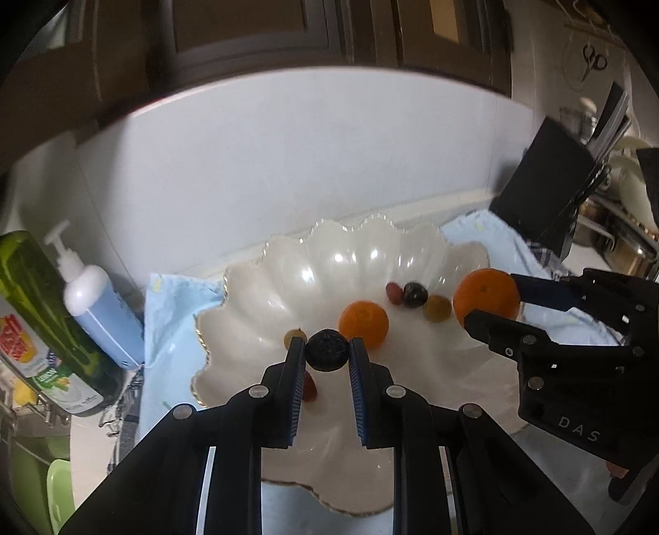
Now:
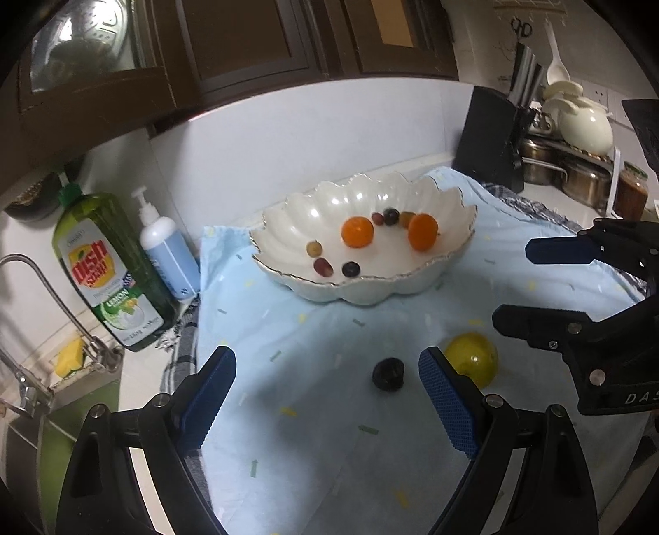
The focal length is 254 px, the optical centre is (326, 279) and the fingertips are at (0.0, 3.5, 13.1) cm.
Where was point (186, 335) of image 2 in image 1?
[126, 435]
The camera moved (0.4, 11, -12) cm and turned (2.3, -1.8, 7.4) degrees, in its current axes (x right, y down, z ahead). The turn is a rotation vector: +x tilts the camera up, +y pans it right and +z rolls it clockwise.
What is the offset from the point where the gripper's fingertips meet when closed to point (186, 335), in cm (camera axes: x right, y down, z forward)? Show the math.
Same point in image 1: (126, 435)
Lens distortion: too large to triangulate
Estimated depth ≈ 27.1 cm
Right of the camera ≈ -17.2 cm
Down from the camera ≈ 6.8 cm
Offset = (right, down, depth) − fingertips = (-17.2, 6.8, 27.1) − (0.0, 3.5, 13.1) = (-17.2, 3.3, 14.0) cm
Would the fingertips close on that exact spot? no
